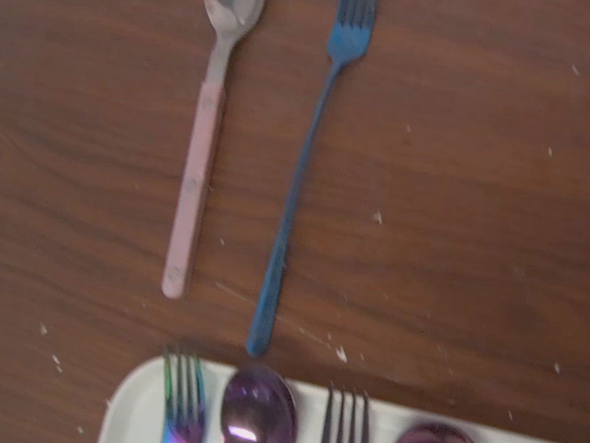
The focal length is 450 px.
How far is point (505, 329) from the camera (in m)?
0.21
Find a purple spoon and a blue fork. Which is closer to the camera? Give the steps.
Purple spoon: at (260, 418), depth: about 20.4 cm
Blue fork: at (354, 21), depth: about 25.5 cm
Compare the depths: 20.4 < 25.5
Closer to the camera: purple spoon
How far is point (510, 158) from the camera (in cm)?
21.8
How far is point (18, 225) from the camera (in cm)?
28.9
